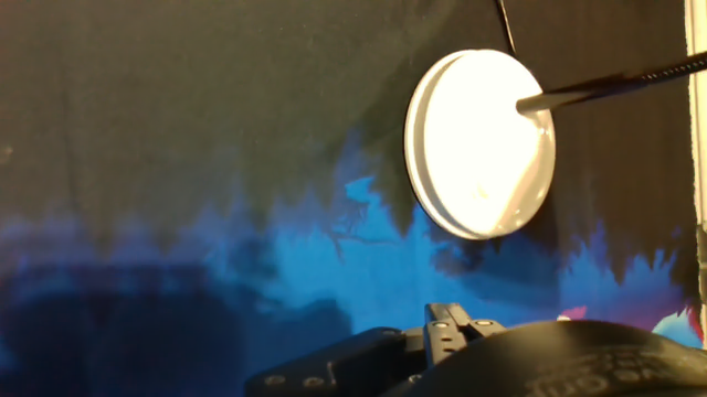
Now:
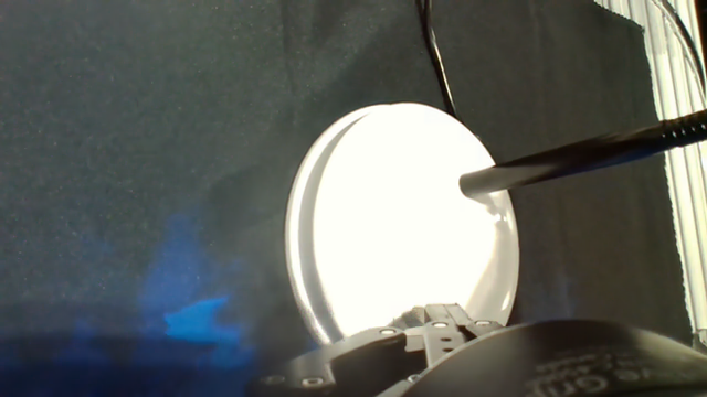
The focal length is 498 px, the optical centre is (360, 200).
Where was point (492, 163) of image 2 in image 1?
[540, 91]
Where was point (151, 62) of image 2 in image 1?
[331, 34]
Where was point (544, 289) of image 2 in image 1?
[573, 182]
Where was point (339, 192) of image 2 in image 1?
[440, 113]
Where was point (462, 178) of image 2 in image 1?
[518, 101]
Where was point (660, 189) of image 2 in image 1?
[681, 105]
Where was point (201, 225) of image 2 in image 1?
[360, 134]
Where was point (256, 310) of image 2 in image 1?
[390, 185]
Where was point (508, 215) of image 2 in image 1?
[549, 128]
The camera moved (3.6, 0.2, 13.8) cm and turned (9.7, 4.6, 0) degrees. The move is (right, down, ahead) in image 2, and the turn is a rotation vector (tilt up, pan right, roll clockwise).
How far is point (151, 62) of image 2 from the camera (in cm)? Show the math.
Same point in image 1: (331, 34)
Lens distortion: small
With the camera's turn undone = (331, 34) rotated by (-9.7, -4.6, 0) degrees = (293, 123)
Shift in x = 293 - 151 = 142 px
Pixels from centre = 293 - 360 = -67 px
Depth = (focal length · move right - pixels from centre · move ahead) / shift = (498 · 3.6 - (-67) · 13.8) / 142 = (1792.8 - (-924.6)) / 142 = 2717.4 / 142 = 19.1 cm
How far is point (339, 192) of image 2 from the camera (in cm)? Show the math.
Same point in image 1: (440, 113)
Lens distortion: small
With the camera's turn undone = (440, 113) rotated by (-9.7, -4.6, 0) degrees = (398, 199)
Shift in x = 398 - 339 = 59 px
Pixels from centre = 398 - 360 = 38 px
Depth = (focal length · move right - pixels from centre · move ahead) / shift = (498 · 3.6 - 38 · 13.8) / 59 = (1792.8 - 524.4) / 59 = 1268.4 / 59 = 21.5 cm
